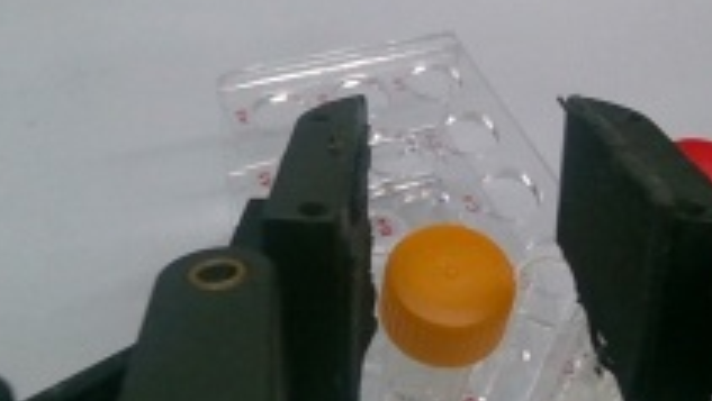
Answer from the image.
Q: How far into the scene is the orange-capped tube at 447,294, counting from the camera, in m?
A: 0.098
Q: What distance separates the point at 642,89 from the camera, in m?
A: 0.331
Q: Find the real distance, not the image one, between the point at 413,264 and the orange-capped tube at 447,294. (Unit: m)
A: 0.006
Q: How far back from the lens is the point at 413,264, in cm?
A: 10.0
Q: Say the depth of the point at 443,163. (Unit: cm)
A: 20.4
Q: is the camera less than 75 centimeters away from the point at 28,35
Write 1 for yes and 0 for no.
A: 1
